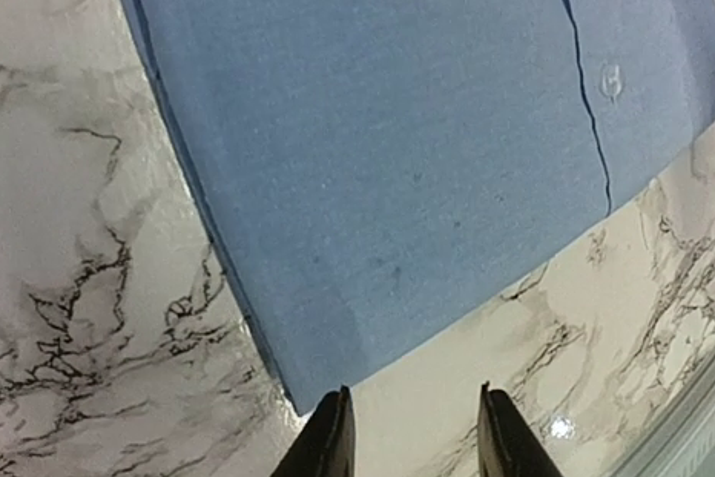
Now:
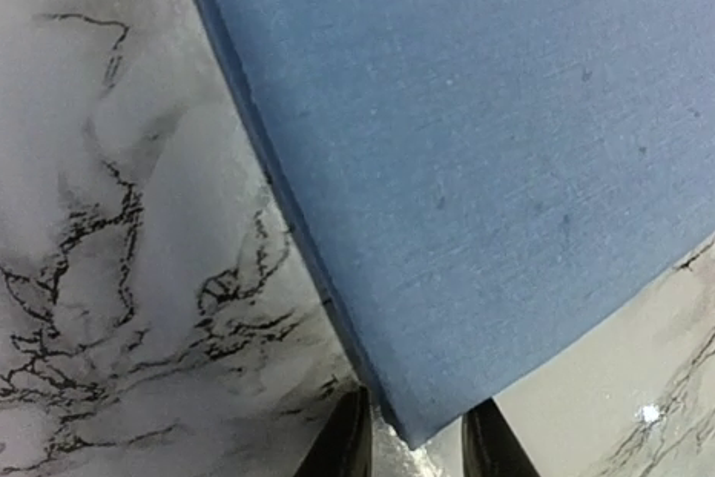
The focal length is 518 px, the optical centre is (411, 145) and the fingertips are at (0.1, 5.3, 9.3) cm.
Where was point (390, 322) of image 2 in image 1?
[285, 330]
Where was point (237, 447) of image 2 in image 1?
[187, 416]
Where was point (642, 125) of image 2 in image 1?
[457, 207]
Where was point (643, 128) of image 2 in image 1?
[458, 209]
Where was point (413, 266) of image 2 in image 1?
[299, 296]
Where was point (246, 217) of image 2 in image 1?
[197, 263]
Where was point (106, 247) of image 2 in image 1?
[106, 282]
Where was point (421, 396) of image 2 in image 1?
[305, 377]
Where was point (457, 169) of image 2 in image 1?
[327, 238]
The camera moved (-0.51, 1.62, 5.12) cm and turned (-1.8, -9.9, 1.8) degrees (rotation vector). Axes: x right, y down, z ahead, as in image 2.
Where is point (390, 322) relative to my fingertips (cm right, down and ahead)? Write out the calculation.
In image 1: (285, 330)
Lens distortion: too large to triangulate
Depth ~ 9.7 cm
Right of the camera = (x - centre x) * depth / focal length = (390 - 411) * 9.7 / 518 = -0.4 cm
Down from the camera = (y - centre y) * depth / focal length = (322 - 145) * 9.7 / 518 = 3.3 cm
From the fingertips = (right, down, depth) - fingertips = (-0.4, 3.3, 9.7) - (0.1, 5.3, 9.3) = (-0.5, -2.0, 0.4) cm
Would closing now pinch that exact spot? maybe
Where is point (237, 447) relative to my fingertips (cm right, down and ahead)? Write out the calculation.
In image 1: (187, 416)
Lens distortion: too large to triangulate
Depth ~ 8.6 cm
Right of the camera ~ -3.4 cm
Down from the camera ~ 5.9 cm
From the fingertips = (right, down, depth) - fingertips = (-3.4, 5.9, 8.6) - (0.1, 5.3, 9.3) = (-3.5, 0.6, -0.7) cm
Would closing now pinch that exact spot? maybe
